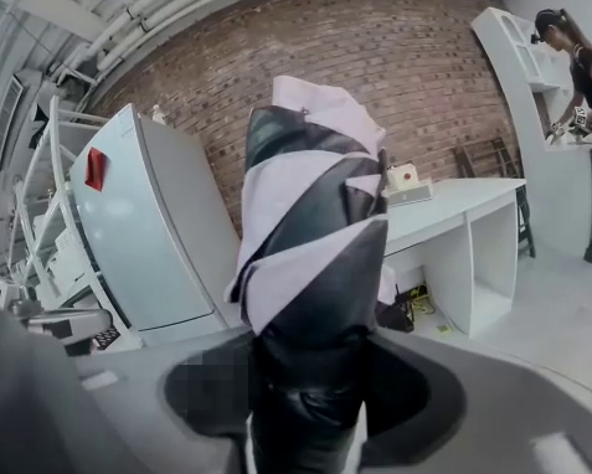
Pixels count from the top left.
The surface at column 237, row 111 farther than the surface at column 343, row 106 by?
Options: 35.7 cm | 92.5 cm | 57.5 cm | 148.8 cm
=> 92.5 cm
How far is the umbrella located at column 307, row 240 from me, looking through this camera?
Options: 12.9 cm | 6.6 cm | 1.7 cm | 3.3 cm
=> 6.6 cm
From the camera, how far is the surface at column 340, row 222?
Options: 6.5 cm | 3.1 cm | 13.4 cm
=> 6.5 cm
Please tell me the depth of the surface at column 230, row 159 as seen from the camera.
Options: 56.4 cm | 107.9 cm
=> 107.9 cm
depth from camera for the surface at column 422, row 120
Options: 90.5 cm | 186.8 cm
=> 90.5 cm
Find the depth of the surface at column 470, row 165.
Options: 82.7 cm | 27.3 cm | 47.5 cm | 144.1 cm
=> 82.7 cm
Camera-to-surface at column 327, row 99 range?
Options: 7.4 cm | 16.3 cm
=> 7.4 cm
